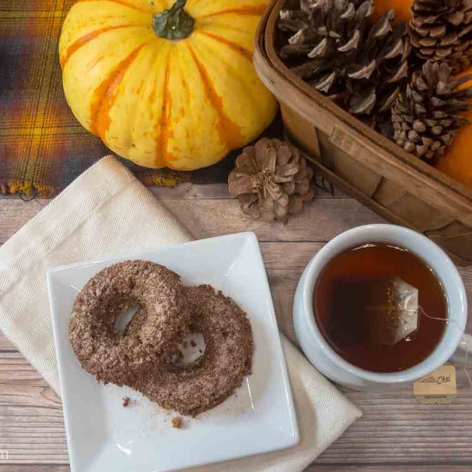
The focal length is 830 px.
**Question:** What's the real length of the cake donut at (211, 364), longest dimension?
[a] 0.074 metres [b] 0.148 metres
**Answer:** a

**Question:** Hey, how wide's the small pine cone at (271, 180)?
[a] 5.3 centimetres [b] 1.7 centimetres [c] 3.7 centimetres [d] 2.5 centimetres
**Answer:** a

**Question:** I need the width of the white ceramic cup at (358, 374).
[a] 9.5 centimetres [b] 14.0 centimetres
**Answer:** a

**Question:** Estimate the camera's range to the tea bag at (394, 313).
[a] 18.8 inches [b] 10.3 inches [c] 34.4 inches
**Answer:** a

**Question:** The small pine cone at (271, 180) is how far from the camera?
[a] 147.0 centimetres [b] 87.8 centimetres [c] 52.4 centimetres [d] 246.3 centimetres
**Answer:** c

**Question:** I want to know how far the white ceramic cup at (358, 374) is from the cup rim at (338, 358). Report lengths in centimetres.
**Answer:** 1.4 centimetres

